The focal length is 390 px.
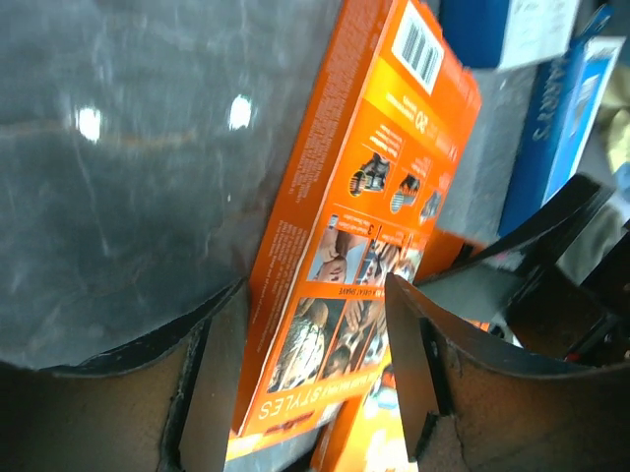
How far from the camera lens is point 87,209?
10.0cm

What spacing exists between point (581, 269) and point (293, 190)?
0.176 meters

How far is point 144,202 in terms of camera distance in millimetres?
111

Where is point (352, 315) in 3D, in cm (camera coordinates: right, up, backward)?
(1.4, -3.5, -17.3)

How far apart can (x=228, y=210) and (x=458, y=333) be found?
8.4 centimetres

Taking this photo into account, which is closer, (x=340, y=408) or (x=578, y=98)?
(x=340, y=408)

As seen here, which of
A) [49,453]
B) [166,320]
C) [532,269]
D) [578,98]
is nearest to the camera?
[49,453]

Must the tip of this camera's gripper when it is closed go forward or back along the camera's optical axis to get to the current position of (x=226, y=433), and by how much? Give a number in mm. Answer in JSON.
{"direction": "back", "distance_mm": 43}

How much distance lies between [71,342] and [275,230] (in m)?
0.073

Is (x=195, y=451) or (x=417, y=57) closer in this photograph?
(x=195, y=451)

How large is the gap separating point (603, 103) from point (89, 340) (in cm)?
61.7

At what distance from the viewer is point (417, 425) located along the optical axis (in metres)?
0.092

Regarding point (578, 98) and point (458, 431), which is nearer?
point (458, 431)

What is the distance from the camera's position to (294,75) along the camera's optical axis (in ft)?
0.447

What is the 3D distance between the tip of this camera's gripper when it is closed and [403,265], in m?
0.062

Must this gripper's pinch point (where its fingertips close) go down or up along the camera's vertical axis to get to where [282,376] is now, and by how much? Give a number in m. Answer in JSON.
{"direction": "down", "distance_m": 0.036}

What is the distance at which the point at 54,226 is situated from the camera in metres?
0.096

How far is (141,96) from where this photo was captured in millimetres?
101

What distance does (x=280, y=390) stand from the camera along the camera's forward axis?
0.154 meters

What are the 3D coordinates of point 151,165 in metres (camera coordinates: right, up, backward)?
(-0.048, 0.020, -0.109)

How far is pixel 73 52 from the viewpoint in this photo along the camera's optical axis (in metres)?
0.087

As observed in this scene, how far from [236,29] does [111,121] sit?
46 mm

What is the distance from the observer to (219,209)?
0.131 meters

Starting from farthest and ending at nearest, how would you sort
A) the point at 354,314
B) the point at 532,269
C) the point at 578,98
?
the point at 578,98
the point at 532,269
the point at 354,314

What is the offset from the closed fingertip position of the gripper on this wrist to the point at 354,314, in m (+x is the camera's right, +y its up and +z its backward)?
(0.017, -0.016, -0.025)

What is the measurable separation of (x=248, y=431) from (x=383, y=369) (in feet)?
0.307

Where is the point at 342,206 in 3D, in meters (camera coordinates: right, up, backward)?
(0.008, 0.011, -0.142)
